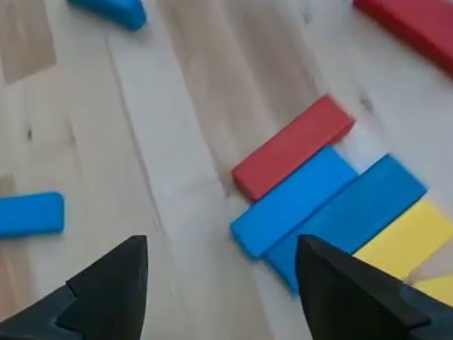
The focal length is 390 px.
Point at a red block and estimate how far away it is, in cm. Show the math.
Position in the image: (323, 123)
Edges: (241, 190), (341, 109)
Span in pixels = sqrt((341 - 241)^2 + (190 - 109)^2) = 129 px
True span: about 7.5 cm
Distance = focal length * true span / span in pixels = 390 * 7.5 / 129 = 22.7 cm
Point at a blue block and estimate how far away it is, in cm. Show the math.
Position in the image: (269, 220)
Edges: (240, 245), (341, 159)
Span in pixels = sqrt((341 - 240)^2 + (245 - 159)^2) = 133 px
True span: about 7.6 cm
Distance = focal length * true span / span in pixels = 390 * 7.6 / 133 = 22.3 cm
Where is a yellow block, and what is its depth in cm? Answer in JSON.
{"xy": [422, 230], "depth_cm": 20.5}
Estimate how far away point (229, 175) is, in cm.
25.0
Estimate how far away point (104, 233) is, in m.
0.26
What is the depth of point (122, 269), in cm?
8.3
